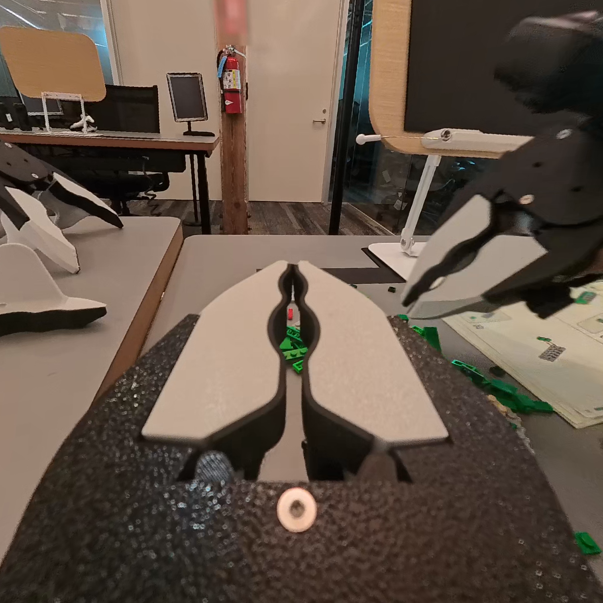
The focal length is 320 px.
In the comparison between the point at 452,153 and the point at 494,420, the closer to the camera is the point at 494,420.
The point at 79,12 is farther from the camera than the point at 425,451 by 261.1 cm.
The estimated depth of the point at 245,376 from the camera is 7.7 cm.
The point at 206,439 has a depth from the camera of 6.4 cm.
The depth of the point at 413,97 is 34.0 cm.
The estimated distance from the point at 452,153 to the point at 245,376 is 39.6 cm.
